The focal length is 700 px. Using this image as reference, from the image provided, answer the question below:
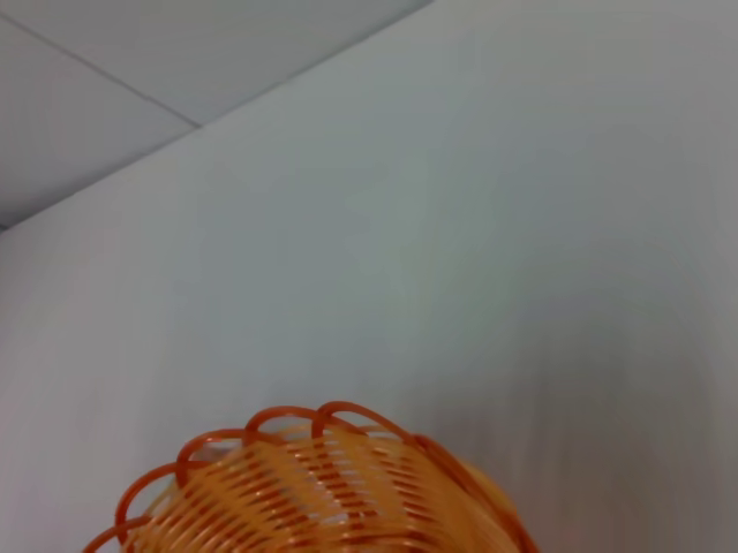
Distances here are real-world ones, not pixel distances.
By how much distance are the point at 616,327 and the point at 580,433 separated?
4.1 cm

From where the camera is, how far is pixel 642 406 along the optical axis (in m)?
0.242

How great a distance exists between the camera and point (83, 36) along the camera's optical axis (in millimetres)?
448

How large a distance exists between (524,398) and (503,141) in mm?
122

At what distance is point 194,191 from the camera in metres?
0.518

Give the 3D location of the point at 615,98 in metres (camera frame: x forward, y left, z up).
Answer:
(0.291, -0.099, 0.074)

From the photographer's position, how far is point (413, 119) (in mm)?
375

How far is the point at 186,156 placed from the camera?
1.793 feet

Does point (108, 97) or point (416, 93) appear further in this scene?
point (108, 97)

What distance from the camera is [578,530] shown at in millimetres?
244

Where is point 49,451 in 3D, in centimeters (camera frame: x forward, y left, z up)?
(54.3, 25.2, -13.4)

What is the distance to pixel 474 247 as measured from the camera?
12.47 inches

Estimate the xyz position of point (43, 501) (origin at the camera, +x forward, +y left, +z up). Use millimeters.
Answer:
(524, 248, -167)

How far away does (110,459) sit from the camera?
0.477 m

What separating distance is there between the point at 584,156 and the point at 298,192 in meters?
0.190

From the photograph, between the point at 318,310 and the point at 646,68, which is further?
the point at 318,310

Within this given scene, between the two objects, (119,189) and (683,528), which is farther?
(119,189)

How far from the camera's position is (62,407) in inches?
21.72

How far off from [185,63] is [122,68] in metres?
0.046

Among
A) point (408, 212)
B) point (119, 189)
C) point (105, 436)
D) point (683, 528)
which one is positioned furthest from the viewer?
point (119, 189)

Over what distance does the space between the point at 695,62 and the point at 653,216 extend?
0.064m

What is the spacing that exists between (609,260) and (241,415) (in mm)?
224

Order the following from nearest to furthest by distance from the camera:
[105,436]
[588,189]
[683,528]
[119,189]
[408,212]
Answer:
[683,528], [588,189], [408,212], [105,436], [119,189]
